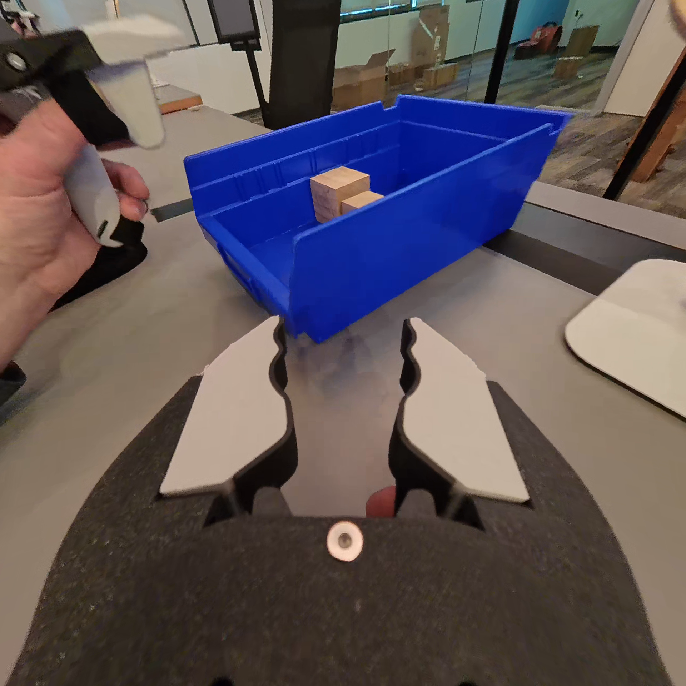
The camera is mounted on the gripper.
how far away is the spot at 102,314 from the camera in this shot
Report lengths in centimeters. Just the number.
29.6

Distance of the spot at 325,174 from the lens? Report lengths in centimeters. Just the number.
34.2

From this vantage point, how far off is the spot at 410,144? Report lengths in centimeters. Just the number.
38.0

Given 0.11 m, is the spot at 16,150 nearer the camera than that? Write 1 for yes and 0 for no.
0

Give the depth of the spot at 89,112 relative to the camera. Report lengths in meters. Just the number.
0.168

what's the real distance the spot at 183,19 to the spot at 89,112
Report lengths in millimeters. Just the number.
5187

